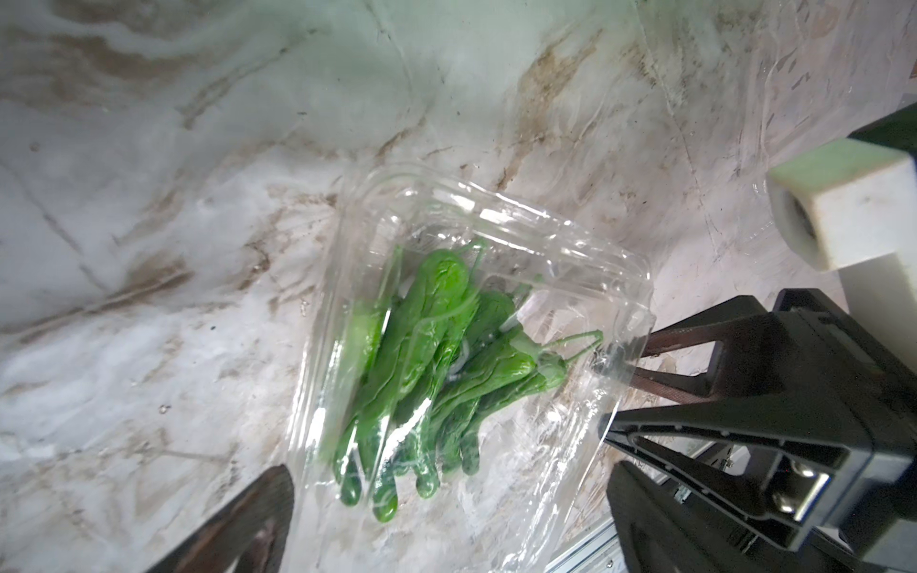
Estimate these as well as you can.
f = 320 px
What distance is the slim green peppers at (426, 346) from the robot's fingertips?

Approx. 49 mm

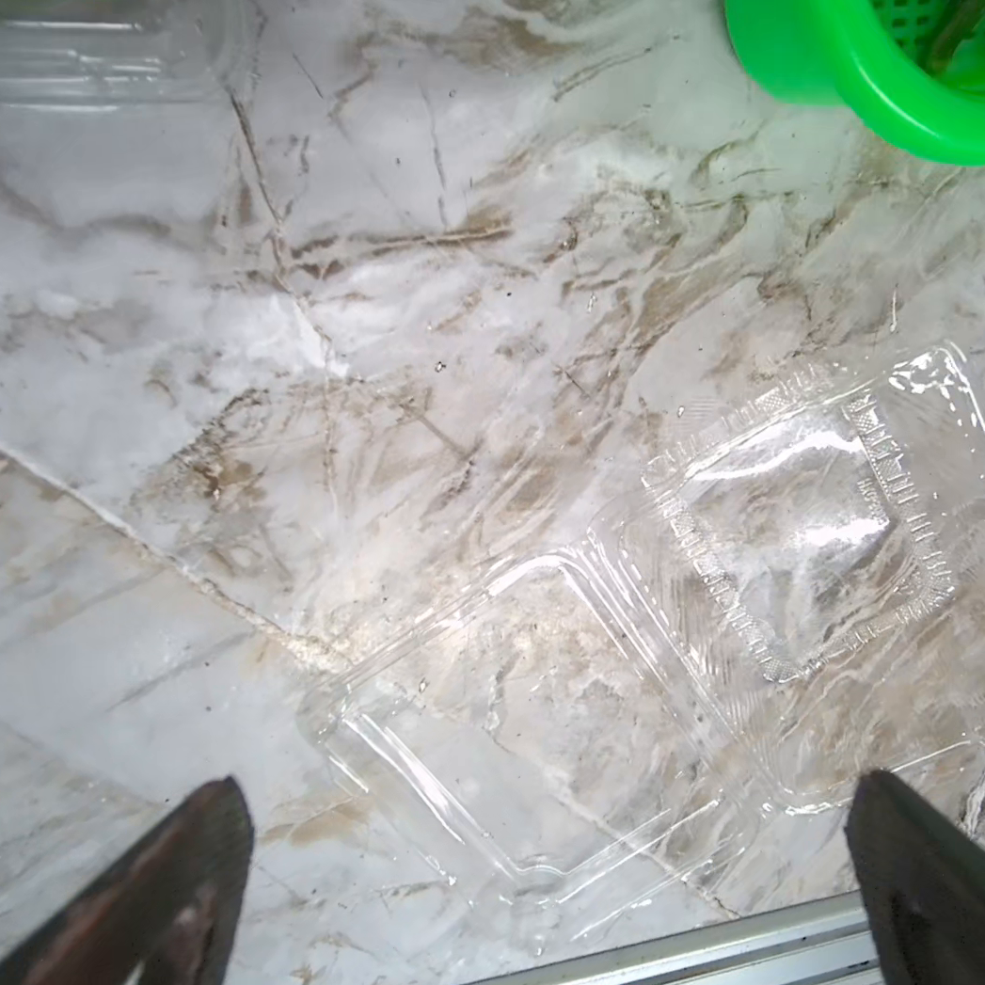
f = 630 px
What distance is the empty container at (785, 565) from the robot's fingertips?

Approx. 234 mm

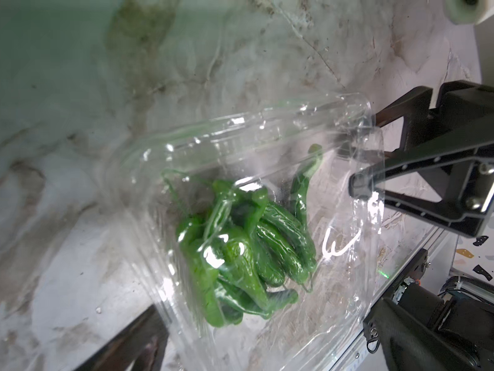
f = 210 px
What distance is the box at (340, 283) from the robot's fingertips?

Approx. 206 mm

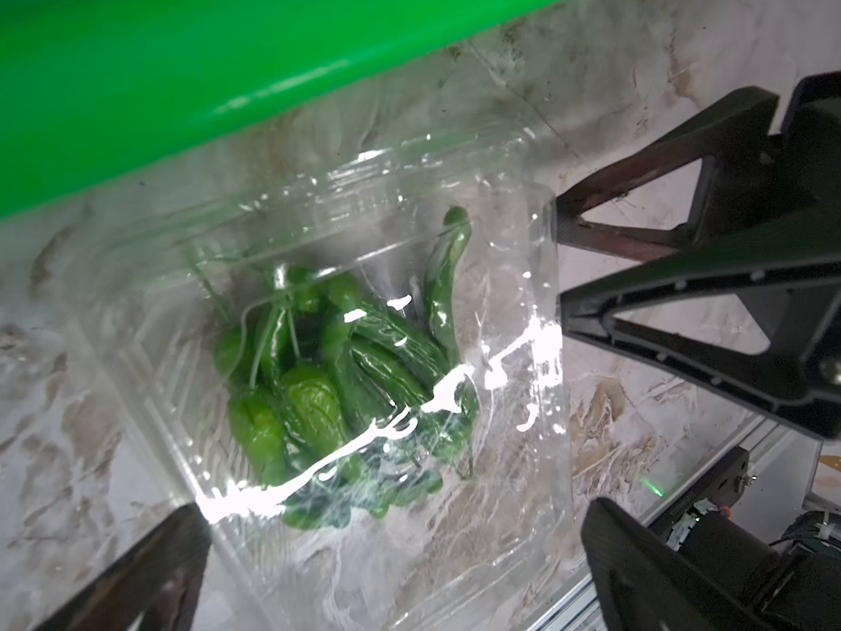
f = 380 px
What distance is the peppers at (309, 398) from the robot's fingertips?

Approx. 62 mm

